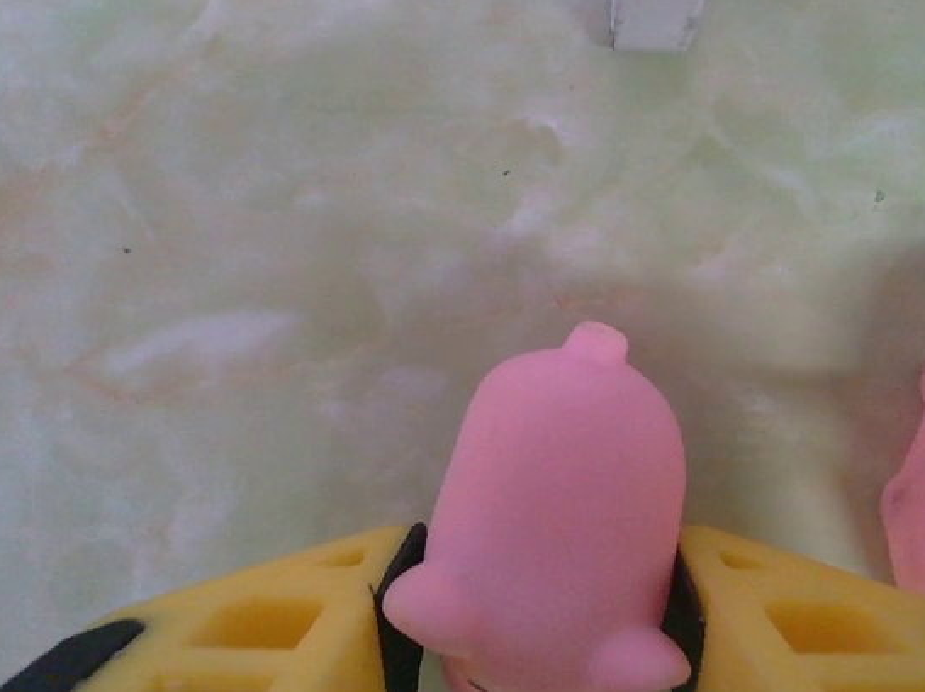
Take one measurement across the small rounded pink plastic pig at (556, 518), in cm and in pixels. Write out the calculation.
Real size ≈ 2.9 cm
Edge pixels: (429, 522), (680, 516)
Apparent size = √((680 − 429)² + (522 − 516)²) = 251 px
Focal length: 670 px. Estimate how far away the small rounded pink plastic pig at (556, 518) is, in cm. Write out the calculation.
Depth = focal length × real size / apparent size = 670 × 2.9 / 251 = 7.7 cm
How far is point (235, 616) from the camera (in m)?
0.07
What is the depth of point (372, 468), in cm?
9.9
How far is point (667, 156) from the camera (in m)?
0.10
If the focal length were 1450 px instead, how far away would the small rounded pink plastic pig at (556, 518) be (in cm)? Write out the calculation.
Depth = focal length × real size / apparent size = 1450 × 2.9 / 251 = 16.8 cm
